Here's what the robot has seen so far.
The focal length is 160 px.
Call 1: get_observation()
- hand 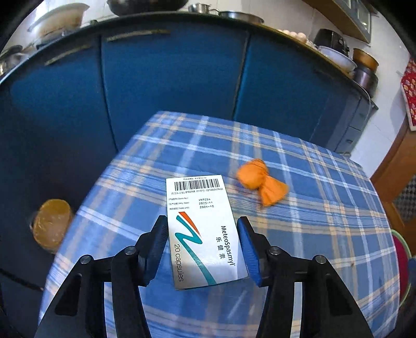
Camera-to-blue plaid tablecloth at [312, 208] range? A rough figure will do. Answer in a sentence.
The blue plaid tablecloth at [312, 208] sits about 183 mm away.
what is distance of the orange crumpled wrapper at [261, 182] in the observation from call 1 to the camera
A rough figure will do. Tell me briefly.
Around 182 mm.
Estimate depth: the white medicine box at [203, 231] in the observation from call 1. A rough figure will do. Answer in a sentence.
I'd estimate 106 mm.
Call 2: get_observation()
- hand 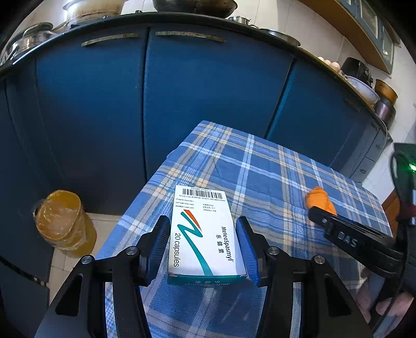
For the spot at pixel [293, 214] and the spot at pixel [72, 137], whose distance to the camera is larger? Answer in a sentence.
That would be the spot at pixel [72, 137].
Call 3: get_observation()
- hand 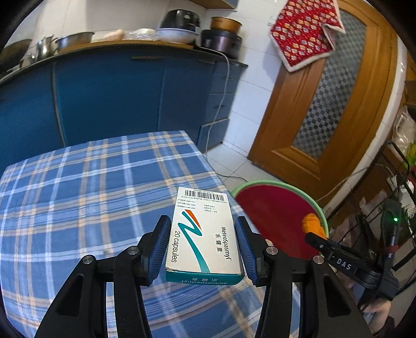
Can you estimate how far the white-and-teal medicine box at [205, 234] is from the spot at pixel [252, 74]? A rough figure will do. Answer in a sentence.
I'd say 1321 mm.
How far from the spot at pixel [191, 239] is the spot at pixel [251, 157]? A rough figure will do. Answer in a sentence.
It's about 1350 mm.
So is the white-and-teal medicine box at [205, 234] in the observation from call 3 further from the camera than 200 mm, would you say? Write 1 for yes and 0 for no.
0
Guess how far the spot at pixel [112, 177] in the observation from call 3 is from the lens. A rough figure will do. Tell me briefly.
Close to 252 mm.
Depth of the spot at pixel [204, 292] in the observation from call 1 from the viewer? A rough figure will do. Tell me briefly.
112 mm, roughly.
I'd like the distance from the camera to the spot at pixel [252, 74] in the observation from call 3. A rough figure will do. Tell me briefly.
1041 mm, roughly.
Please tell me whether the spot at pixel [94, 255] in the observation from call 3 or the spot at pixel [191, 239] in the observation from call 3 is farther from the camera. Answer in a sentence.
That would be the spot at pixel [94, 255] in the observation from call 3.
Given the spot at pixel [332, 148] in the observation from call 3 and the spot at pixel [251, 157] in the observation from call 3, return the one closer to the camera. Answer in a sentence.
The spot at pixel [332, 148] in the observation from call 3 is in front.
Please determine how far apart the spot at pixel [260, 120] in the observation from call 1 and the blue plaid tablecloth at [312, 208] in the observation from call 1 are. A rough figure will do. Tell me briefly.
Just about 422 mm.
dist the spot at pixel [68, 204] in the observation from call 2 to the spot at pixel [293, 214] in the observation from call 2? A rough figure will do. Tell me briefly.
Around 726 mm, point to point.
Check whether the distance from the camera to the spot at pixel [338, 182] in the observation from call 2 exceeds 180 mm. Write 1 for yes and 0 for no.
1
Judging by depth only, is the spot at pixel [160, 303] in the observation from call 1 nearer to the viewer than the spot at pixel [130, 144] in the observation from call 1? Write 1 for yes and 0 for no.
1
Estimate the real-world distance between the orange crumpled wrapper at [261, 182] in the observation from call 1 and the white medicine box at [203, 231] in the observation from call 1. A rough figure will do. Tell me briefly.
Around 107 mm, point to point.
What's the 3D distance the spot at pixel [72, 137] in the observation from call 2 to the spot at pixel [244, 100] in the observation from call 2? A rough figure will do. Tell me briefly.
About 534 mm.
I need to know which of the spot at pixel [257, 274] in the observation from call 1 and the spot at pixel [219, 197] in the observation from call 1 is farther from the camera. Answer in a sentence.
The more distant is the spot at pixel [219, 197] in the observation from call 1.
